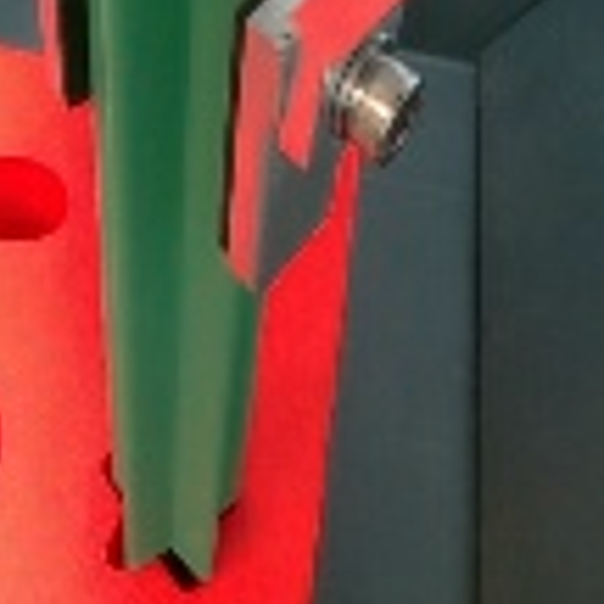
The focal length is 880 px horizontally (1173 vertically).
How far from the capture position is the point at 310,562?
240 mm

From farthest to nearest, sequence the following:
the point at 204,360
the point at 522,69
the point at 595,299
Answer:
the point at 522,69 > the point at 595,299 > the point at 204,360

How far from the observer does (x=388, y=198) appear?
0.360m

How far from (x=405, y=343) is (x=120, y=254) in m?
0.196

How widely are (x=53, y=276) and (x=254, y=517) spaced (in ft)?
0.277

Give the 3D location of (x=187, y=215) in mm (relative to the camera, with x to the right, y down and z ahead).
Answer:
(-20, -11, 151)

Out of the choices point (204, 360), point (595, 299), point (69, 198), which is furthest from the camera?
point (595, 299)

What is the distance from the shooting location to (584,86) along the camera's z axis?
34.8cm

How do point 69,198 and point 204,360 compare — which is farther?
point 69,198

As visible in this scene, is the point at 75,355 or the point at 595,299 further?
the point at 595,299

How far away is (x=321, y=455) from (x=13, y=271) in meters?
0.103

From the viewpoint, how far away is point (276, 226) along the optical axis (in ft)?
0.423

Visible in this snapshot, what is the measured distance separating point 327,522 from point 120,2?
0.205 meters

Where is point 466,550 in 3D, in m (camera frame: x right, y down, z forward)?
(0.053, 0.062, 0.304)

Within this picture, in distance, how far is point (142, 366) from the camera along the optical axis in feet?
0.563

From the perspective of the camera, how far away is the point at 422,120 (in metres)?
0.381

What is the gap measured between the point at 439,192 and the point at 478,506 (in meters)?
0.101

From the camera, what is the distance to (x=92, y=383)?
0.826 feet

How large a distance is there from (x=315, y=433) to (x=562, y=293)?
107 millimetres

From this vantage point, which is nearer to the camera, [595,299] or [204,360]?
[204,360]

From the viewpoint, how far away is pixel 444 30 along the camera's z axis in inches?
15.40

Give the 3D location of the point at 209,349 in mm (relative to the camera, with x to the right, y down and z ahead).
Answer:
(-18, 7, 171)

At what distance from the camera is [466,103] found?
15.30 inches
